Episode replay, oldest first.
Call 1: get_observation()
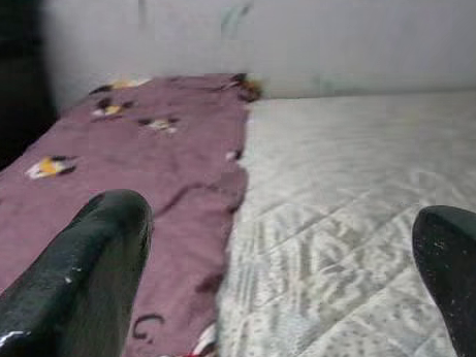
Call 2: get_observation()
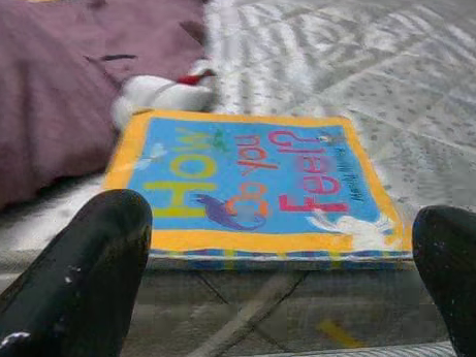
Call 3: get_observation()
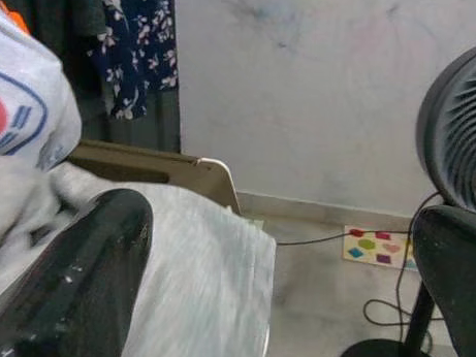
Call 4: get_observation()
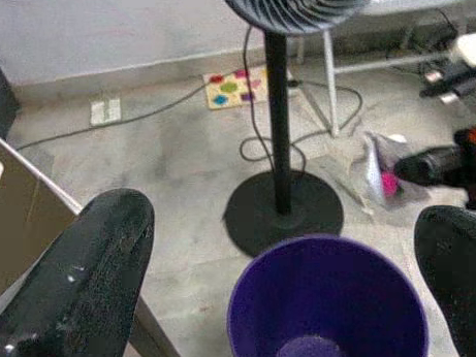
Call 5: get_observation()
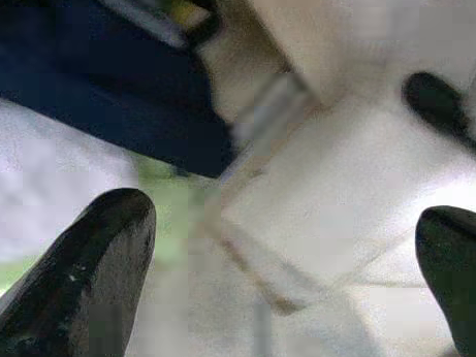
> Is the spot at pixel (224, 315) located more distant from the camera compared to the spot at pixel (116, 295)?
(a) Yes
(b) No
a
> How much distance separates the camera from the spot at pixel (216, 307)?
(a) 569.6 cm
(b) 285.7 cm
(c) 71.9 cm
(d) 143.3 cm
c
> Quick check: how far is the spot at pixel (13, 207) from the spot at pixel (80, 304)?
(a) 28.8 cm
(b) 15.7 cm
a
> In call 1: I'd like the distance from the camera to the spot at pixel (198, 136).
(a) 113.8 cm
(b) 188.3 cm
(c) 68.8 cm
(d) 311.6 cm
a
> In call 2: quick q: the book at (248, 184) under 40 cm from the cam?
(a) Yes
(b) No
a
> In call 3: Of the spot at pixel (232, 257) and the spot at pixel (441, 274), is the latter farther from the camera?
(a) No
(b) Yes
a
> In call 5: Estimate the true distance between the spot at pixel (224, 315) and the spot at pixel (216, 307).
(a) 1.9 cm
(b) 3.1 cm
a
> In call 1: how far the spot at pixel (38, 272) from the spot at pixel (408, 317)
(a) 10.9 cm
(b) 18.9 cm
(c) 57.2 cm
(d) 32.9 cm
c
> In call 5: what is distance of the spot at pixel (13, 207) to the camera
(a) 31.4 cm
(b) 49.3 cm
a
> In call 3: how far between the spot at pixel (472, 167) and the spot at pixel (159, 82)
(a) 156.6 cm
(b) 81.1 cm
b
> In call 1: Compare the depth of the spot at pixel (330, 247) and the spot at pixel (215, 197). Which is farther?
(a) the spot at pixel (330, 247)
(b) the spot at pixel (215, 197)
b
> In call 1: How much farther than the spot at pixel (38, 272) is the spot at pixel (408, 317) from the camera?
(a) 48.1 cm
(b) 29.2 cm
a
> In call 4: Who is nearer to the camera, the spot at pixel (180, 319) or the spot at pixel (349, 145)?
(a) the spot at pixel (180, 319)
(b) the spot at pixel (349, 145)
a
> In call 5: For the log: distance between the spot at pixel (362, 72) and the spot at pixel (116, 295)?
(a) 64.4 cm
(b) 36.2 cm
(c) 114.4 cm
a
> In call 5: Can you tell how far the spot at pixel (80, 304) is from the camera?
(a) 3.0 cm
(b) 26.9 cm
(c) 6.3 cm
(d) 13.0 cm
c
